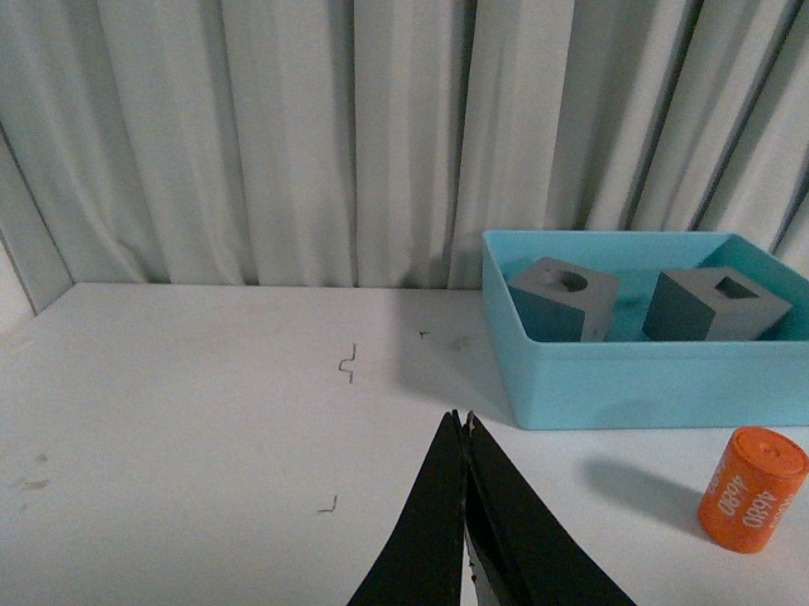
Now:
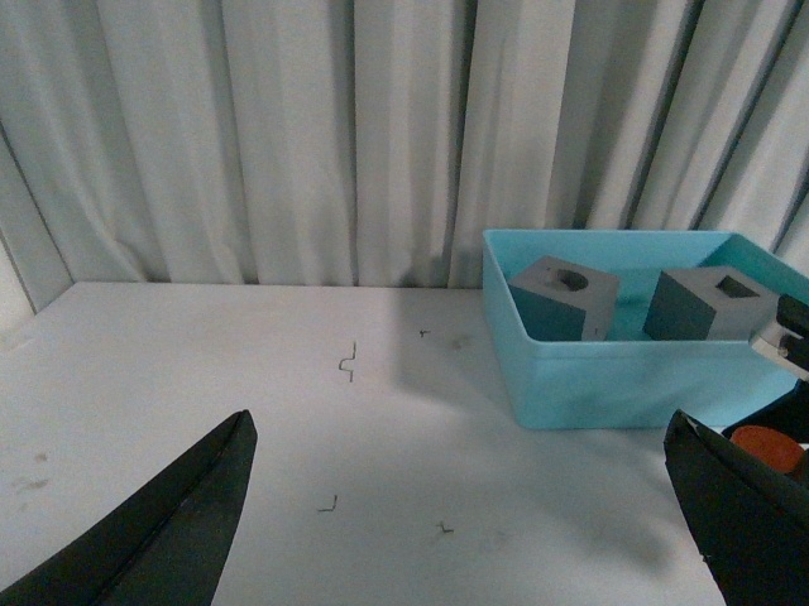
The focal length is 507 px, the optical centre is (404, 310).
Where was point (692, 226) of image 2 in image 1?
[691, 227]
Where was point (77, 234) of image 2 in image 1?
[78, 235]
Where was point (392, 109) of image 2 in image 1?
[392, 110]
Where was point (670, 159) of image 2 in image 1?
[669, 160]
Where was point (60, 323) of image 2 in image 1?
[60, 324]
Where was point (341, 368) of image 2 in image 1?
[341, 368]
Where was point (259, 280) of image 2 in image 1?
[259, 282]
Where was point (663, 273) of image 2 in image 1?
[662, 274]
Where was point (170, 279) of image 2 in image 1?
[170, 280]
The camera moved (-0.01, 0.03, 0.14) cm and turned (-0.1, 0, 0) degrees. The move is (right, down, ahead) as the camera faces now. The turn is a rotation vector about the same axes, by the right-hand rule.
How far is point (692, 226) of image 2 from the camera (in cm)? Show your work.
Match in image 1: (691, 227)
Lens distortion: small
Without the rotation = (691, 227) rotated by (0.1, 0, 0) degrees = (691, 226)
Shift in x = 691 - 692 = -1 px, too small to triangulate
Estimated depth ≈ 63.7 cm
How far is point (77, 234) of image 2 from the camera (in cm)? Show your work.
Match in image 1: (78, 235)
Lens distortion: small
Without the rotation = (78, 235) rotated by (0.1, 0, 0) degrees = (78, 234)
Shift in x = 78 - 77 = 1 px, too small to triangulate
Estimated depth ≈ 63.8 cm
